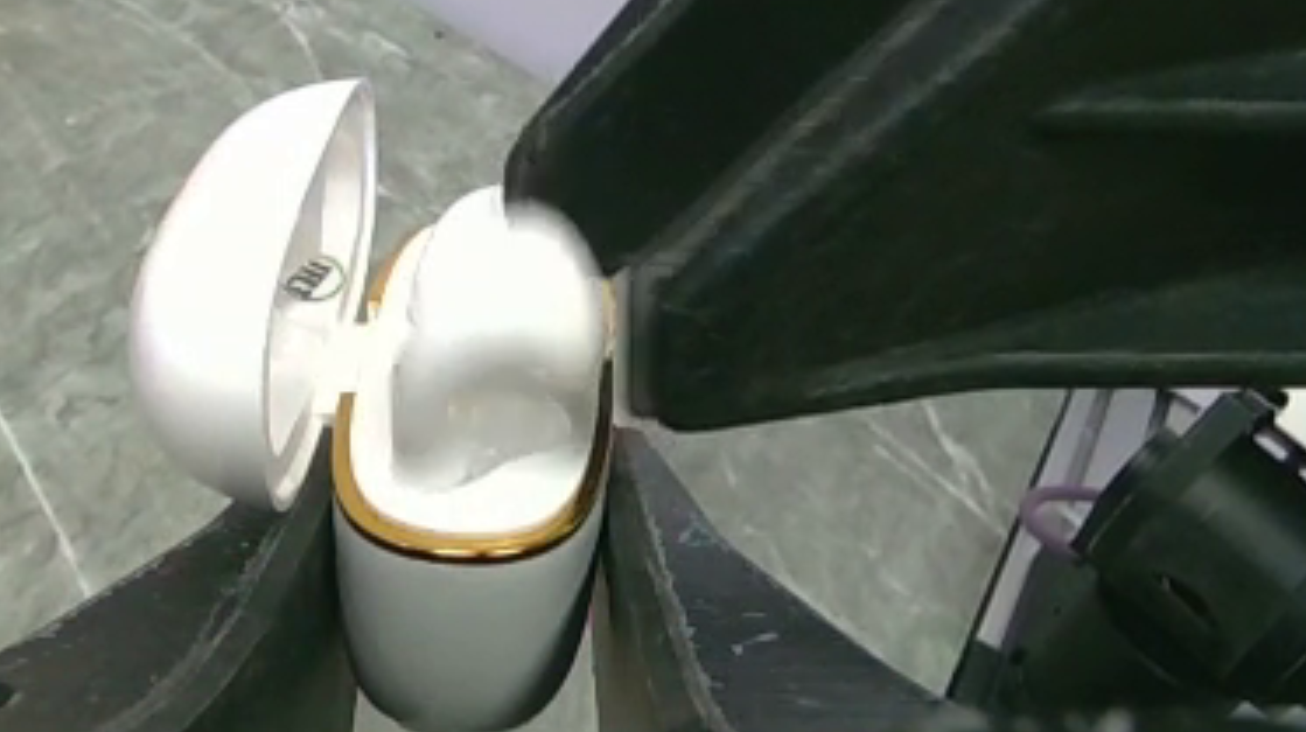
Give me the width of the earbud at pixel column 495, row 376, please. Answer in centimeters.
Probably around 1.5 cm.

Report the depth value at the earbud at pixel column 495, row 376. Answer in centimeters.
That's 10.3 cm.

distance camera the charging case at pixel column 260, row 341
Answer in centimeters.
It's 10.3 cm away.

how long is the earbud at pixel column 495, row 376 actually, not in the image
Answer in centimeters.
Roughly 2.3 cm.

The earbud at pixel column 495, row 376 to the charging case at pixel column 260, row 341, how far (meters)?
0.018 m

